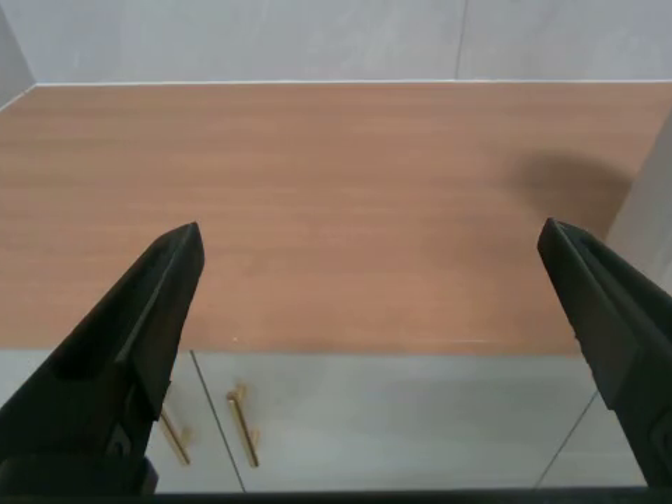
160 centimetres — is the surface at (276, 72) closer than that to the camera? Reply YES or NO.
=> YES.
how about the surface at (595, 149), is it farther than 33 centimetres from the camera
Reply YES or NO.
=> YES.
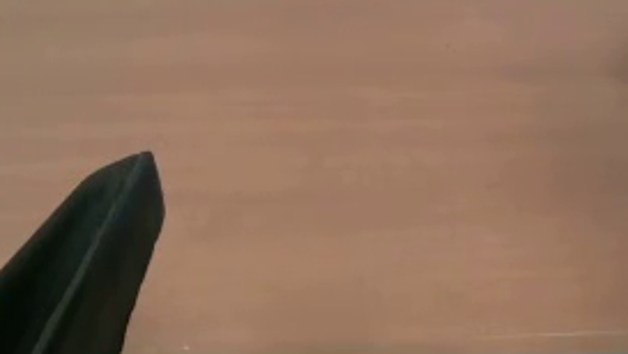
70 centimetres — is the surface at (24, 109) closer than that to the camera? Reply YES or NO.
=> YES.
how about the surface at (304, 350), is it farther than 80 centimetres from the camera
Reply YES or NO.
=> NO.
